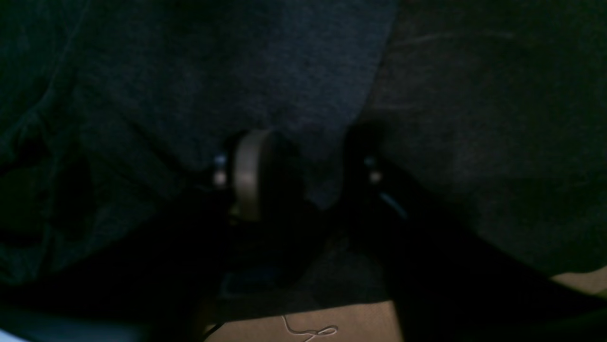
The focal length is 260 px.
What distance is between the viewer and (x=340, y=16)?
0.10m

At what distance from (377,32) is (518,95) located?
0.07 m

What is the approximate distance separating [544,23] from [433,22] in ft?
0.14

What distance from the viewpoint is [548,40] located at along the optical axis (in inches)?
4.09

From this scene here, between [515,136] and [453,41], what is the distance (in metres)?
0.05

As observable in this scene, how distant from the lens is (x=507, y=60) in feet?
0.35

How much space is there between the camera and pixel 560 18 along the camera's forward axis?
101mm

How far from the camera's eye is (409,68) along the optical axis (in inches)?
4.32

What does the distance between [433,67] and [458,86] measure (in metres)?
0.01

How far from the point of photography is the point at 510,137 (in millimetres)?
115

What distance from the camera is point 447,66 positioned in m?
0.11

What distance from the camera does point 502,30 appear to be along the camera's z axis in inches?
4.11

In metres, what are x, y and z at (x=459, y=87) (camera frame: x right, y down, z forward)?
(0.067, -0.036, 0.111)

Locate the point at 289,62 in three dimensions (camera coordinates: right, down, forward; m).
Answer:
(-0.006, -0.041, 0.099)
